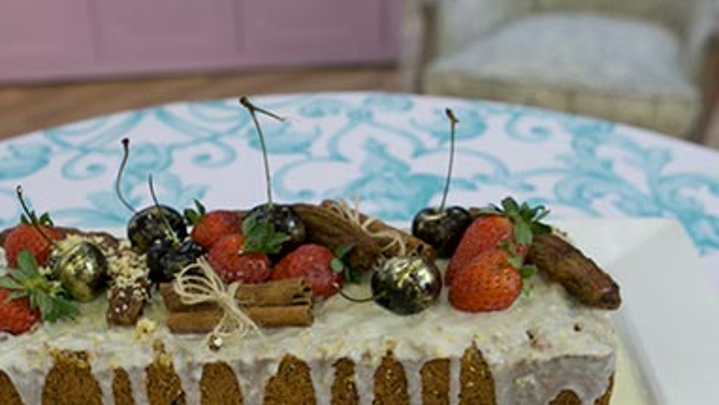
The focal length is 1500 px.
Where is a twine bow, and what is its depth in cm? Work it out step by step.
Location: (213, 294)
Edge pixels: (185, 268), (243, 336)
Apparent size = sqrt((243 - 185)^2 + (336 - 268)^2) = 89 px
Real size: about 4.2 cm
Depth = focal length * real size / apparent size = 1500 * 4.2 / 89 = 70.8 cm
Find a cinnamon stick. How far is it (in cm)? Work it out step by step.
Location: (249, 294)
Edge pixels: (164, 300), (311, 291)
Apparent size = sqrt((311 - 164)^2 + (300 - 291)^2) = 147 px
Real size: about 6.9 cm
Depth = focal length * real size / apparent size = 1500 * 6.9 / 147 = 70.4 cm
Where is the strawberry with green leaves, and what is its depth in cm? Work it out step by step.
Location: (499, 234)
Edge pixels: (447, 266), (546, 210)
Apparent size = sqrt((546 - 447)^2 + (266 - 210)^2) = 114 px
Real size: about 5.6 cm
Depth = focal length * real size / apparent size = 1500 * 5.6 / 114 = 73.7 cm
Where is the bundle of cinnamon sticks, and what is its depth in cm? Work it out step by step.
Location: (251, 302)
Edge pixels: (168, 313), (311, 302)
Apparent size = sqrt((311 - 168)^2 + (313 - 302)^2) = 143 px
Real size: about 6.7 cm
Depth = focal length * real size / apparent size = 1500 * 6.7 / 143 = 70.3 cm
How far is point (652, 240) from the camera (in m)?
0.829
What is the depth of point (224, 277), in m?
0.715
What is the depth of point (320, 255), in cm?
71.7
